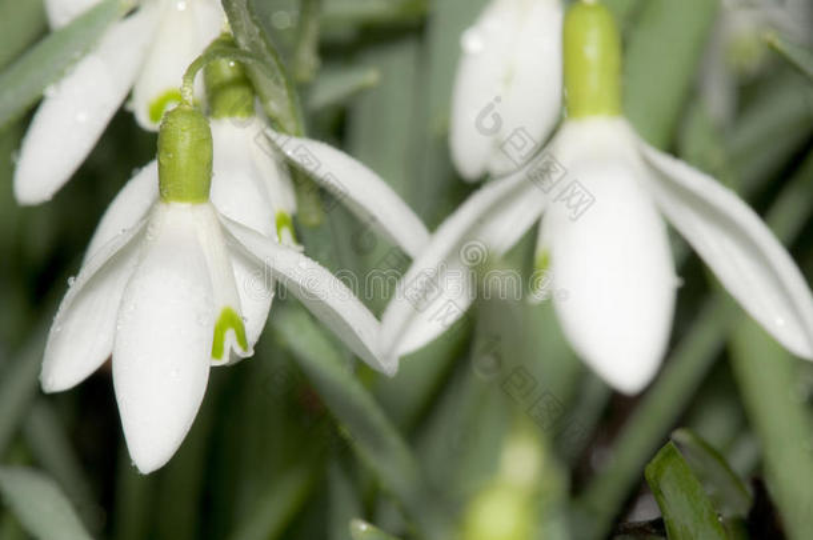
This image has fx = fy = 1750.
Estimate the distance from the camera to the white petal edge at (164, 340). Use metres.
0.147 meters.

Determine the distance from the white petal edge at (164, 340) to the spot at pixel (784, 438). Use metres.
0.071 meters.

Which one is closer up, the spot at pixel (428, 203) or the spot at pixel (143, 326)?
The spot at pixel (143, 326).

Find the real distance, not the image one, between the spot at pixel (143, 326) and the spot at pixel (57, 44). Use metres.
0.036 meters.

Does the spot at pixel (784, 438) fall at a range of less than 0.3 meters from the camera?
Yes.

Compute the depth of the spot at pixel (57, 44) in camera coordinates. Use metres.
0.168 meters.

